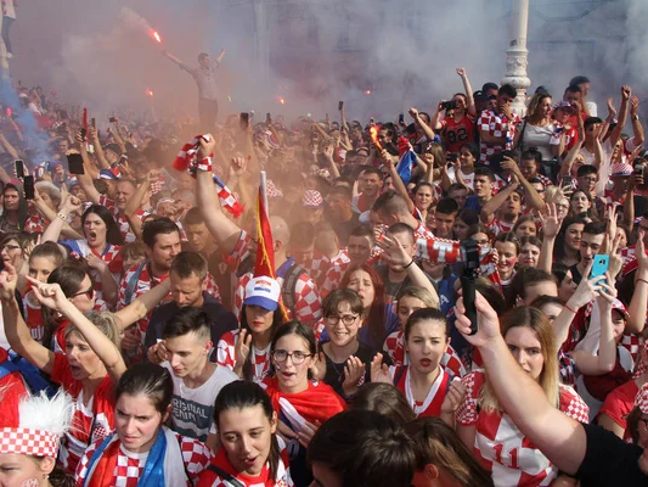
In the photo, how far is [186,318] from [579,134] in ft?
19.8

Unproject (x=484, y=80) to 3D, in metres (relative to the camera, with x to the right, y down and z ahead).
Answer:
(4.98, -5.04, 20.12)

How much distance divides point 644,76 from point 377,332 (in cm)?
1879

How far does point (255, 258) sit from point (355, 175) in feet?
13.7

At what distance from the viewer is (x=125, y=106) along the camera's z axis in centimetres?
1219

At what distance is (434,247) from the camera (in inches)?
164

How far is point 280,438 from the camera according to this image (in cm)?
265

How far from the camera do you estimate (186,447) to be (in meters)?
2.54

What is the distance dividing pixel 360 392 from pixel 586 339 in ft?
4.45

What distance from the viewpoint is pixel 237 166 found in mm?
4940

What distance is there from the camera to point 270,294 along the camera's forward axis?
3.31 meters

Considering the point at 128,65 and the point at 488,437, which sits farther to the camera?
the point at 128,65

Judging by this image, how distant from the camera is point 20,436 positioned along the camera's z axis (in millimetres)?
2183

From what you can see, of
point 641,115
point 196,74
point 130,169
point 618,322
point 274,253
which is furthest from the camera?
point 641,115

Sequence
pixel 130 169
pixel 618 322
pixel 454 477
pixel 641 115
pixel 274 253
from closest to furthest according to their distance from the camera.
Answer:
pixel 454 477, pixel 618 322, pixel 274 253, pixel 130 169, pixel 641 115

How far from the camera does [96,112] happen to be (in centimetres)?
1309

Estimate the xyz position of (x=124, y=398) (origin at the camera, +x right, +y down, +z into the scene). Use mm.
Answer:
(-758, 589, 2443)

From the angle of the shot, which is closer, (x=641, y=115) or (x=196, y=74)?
(x=196, y=74)

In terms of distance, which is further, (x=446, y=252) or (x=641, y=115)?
(x=641, y=115)

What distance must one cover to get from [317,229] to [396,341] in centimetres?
168

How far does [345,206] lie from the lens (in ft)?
20.8

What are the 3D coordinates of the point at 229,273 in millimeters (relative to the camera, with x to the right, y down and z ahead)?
(-691, 217, 4694)

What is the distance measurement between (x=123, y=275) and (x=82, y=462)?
2.34m
